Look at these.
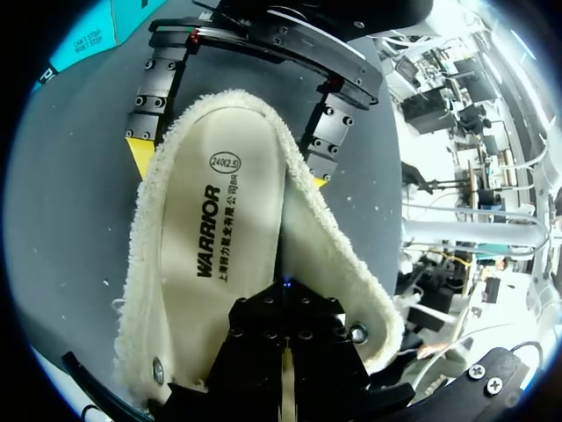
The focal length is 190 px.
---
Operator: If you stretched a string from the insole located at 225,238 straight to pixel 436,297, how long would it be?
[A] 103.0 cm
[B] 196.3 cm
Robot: B
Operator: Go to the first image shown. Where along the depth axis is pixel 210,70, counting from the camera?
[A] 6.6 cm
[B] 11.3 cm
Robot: B
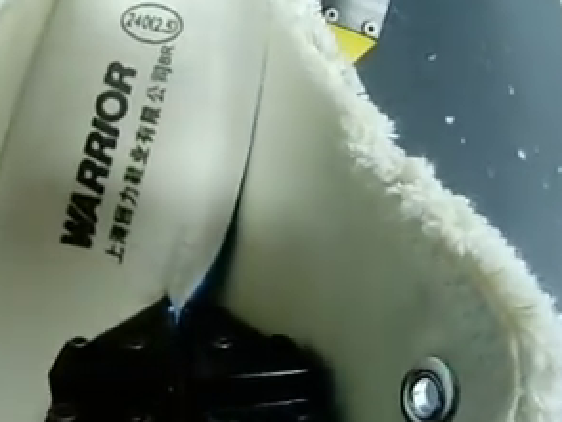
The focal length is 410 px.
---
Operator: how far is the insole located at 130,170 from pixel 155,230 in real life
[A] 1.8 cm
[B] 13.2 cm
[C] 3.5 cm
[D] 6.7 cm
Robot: A
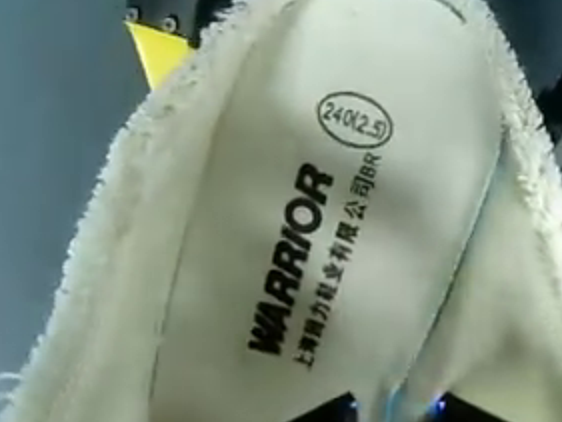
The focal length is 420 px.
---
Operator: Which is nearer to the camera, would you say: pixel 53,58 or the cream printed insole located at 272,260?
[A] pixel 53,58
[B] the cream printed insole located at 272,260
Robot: B
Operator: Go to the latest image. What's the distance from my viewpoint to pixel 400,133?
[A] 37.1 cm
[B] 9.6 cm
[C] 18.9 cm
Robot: B
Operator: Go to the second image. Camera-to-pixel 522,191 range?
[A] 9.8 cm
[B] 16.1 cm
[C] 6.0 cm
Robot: B
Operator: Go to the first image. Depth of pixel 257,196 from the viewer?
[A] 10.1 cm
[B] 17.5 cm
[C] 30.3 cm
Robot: A
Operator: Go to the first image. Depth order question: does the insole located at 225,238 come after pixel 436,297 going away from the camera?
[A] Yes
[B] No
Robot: B
